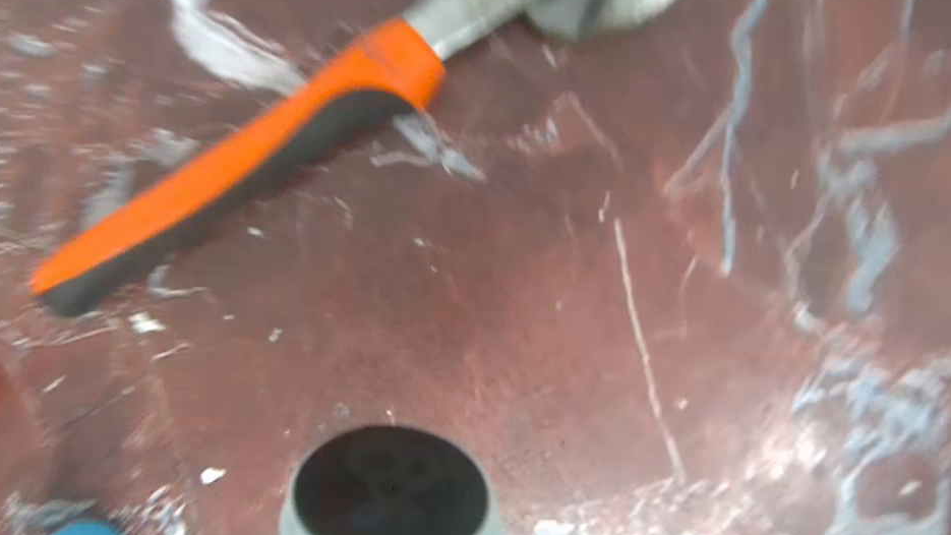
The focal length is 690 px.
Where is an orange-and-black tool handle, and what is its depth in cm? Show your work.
Position in the image: (384, 79)
Endpoints: (32, 289), (431, 49)
Size in the image = √((431 − 32)² + (289 − 49)²) = 466 px
Real size ≈ 10.7 cm
Distance from the camera = focal length × real size ÷ size in the image = 690 × 10.7 ÷ 466 = 15.8 cm
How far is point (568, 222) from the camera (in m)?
0.171
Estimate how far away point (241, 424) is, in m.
0.177
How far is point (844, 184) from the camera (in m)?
0.165
